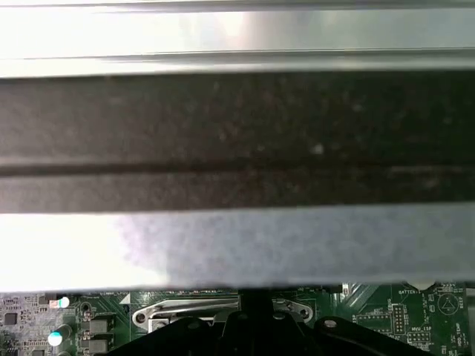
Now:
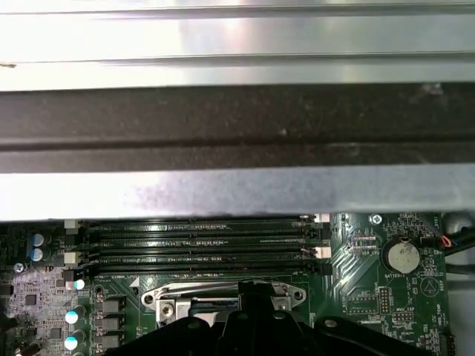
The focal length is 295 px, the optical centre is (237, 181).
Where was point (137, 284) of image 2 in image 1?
[128, 301]
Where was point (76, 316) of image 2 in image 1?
[60, 337]
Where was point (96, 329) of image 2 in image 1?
[83, 351]
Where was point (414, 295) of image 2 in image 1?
[431, 313]
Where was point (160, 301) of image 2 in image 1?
[153, 320]
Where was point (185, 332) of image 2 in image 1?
on the gripper
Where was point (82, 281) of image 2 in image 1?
[66, 299]
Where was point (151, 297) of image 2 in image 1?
[142, 316]
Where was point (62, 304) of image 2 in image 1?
[46, 323]
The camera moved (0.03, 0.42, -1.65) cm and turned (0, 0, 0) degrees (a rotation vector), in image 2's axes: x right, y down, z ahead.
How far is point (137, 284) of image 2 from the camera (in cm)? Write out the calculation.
Match in image 1: (128, 301)
Lens distortion: small
With the camera's turn undone = (128, 301) rotated by (0, 0, 0) degrees = (128, 301)
Disparity in y = 301 - 284 = 17 px
Pixels from centre = 301 - 181 = 120 px
Depth = (focal length * move down - pixels from centre * move ahead) / disparity = (295 * 0.42 - 120 * (-1.65)) / 17 = (123.9 - (-198)) / 17 = 321.9 / 17 = 18.9 cm
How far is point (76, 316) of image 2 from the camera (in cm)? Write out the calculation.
Match in image 1: (60, 337)
Lens distortion: small
With the camera's turn undone = (60, 337) rotated by (0, 0, 0) degrees = (60, 337)
Disparity in y = 337 - 316 = 21 px
Pixels from centre = 337 - 181 = 156 px
Depth = (focal length * move down - pixels from centre * move ahead) / disparity = (295 * 0.42 - 156 * (-1.65)) / 21 = (123.9 - (-257.4)) / 21 = 381.3 / 21 = 18.2 cm
